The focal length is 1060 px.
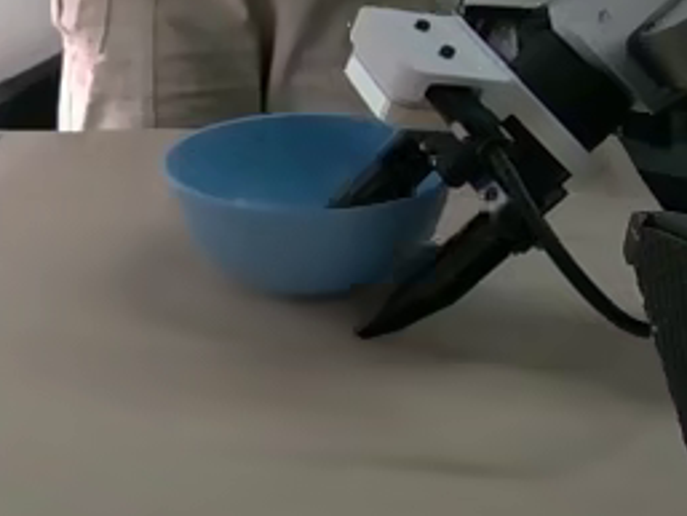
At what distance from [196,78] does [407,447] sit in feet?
1.78

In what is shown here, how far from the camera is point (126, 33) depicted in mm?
833

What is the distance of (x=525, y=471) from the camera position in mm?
353

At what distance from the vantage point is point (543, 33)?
15.64 inches

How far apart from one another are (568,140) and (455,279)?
0.07 metres

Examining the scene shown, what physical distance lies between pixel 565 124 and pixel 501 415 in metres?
0.10

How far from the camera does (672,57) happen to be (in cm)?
38.9

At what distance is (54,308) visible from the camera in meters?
0.43

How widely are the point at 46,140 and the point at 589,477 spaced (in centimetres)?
46.8

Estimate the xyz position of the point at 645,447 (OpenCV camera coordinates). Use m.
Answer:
(0.097, 0.061, 0.368)

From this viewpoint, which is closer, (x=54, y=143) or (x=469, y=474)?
(x=469, y=474)

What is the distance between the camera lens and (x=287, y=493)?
13.28 inches

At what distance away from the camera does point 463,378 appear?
0.40 m

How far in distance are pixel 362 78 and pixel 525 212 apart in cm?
7.2

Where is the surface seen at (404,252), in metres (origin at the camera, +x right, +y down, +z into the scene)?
(0.025, -0.003, 0.450)

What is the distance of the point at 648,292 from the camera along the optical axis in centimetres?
10.8

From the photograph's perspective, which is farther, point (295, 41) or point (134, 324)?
point (295, 41)

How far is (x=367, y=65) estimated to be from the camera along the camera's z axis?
372mm

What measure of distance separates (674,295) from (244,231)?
331mm

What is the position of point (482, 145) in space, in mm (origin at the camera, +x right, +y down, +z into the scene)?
(46, -39, 367)

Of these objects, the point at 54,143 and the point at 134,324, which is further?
the point at 54,143
